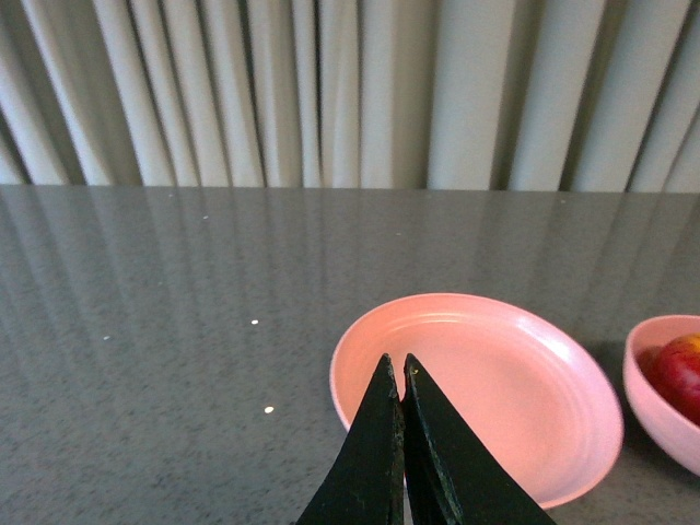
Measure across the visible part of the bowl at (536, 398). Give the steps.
Physical span ≈ 19.6 cm
Opposite edges: (345, 333), (620, 443)
Span in the image = √((620 - 345)² + (443 - 333)²) = 296 px
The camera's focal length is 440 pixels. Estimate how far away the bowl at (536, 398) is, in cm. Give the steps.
Distance from the camera = focal length · physical span / span in the image = 440 · 19.6 / 296 = 29.1 cm
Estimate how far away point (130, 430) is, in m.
0.30
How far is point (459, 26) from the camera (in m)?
0.57
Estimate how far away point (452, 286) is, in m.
0.46
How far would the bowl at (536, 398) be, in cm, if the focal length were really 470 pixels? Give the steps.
Distance from the camera = focal length · physical span / span in the image = 470 · 19.6 / 296 = 31.1 cm
